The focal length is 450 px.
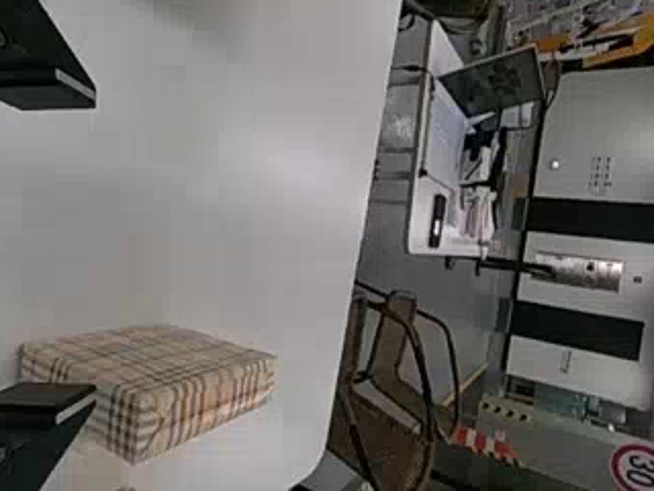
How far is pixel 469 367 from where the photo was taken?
21.615 feet

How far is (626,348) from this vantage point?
8.592m

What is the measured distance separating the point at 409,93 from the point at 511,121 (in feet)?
5.876

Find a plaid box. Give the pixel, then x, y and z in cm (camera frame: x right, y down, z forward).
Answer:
[166, 377], at (-7.9, 6.5, 21.3)

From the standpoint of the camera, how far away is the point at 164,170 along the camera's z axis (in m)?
0.314

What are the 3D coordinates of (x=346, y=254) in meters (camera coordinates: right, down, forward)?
(0.024, 0.012, 0.588)

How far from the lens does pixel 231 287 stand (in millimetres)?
396

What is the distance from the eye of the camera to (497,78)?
3.868ft

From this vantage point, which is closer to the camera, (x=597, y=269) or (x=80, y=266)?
(x=80, y=266)

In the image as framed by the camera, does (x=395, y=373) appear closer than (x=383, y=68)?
No

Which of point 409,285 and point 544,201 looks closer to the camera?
point 409,285

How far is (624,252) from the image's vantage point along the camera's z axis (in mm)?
8671

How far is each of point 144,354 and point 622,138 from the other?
1023.0 centimetres

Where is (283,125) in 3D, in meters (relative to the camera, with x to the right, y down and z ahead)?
(-0.044, -0.118, 0.434)

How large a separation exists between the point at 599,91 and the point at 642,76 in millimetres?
659

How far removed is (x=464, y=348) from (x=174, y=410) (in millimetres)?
6453

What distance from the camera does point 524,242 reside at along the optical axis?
371.42 inches

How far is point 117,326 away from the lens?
294mm
